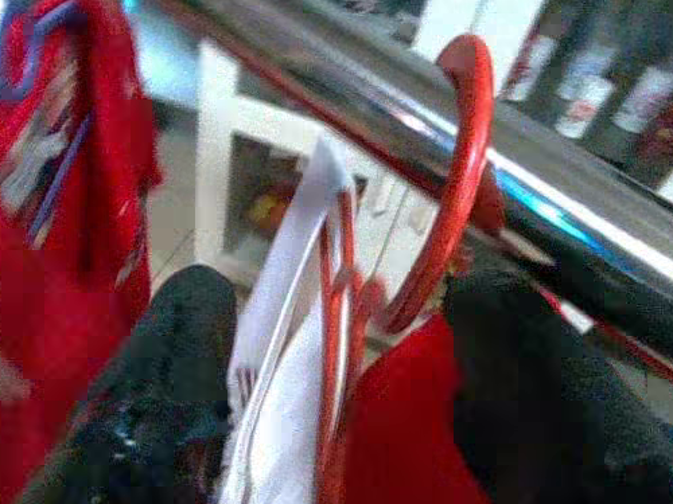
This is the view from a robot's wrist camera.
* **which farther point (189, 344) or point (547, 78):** point (547, 78)
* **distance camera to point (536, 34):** 712 mm
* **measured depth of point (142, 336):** 71 mm
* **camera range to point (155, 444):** 58 mm
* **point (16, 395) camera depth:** 241 mm
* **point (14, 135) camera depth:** 243 mm
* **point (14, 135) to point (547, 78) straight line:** 689 mm
